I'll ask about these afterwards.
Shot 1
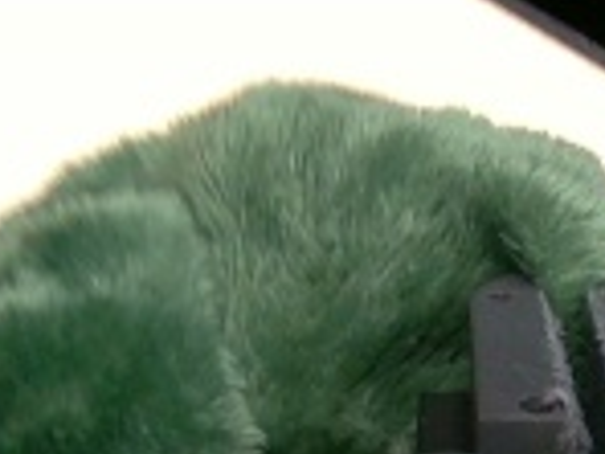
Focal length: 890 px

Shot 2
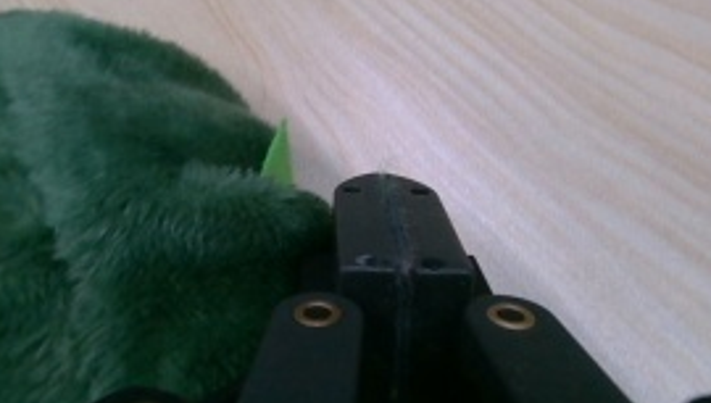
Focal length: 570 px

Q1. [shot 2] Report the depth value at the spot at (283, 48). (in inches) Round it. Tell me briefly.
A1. Around 7 inches.

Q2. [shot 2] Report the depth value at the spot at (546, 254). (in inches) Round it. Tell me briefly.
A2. Around 5 inches.

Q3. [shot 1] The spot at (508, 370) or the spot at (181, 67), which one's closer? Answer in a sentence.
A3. The spot at (508, 370) is closest.

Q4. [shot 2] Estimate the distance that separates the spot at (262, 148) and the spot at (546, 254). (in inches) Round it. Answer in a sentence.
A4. That's roughly 3 inches.

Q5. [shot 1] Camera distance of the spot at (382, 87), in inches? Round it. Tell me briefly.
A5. Maybe 15 inches.

